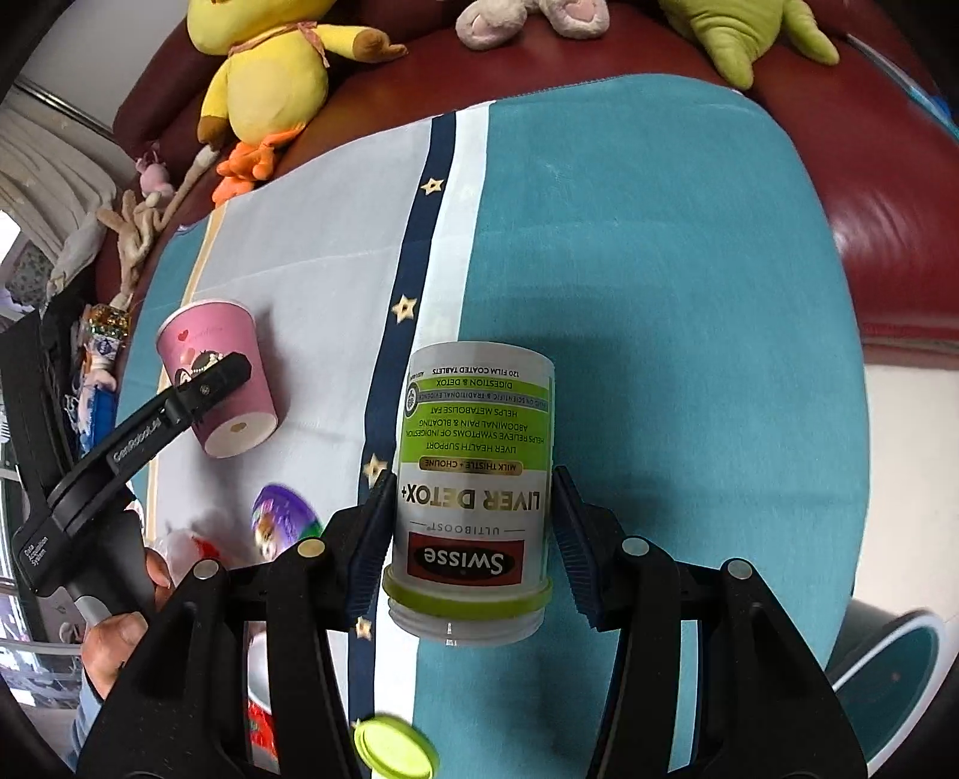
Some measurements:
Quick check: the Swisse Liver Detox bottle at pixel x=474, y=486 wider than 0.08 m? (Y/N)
N
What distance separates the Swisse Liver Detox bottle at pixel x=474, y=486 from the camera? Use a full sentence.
The distance from the camera to the Swisse Liver Detox bottle at pixel x=474, y=486 is 3.6 in.
